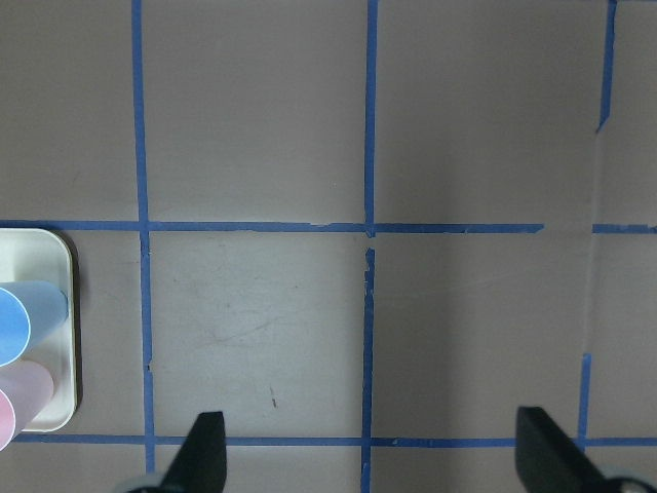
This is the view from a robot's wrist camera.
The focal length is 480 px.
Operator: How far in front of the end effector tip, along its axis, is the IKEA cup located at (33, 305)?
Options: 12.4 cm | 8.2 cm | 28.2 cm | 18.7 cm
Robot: 28.2 cm
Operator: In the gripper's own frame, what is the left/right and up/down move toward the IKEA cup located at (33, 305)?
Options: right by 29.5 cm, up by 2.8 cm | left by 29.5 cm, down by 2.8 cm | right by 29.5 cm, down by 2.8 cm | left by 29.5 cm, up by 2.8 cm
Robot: left by 29.5 cm, down by 2.8 cm
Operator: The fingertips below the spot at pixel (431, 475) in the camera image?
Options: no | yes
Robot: no
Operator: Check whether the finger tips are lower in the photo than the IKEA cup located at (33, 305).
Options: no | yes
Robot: yes
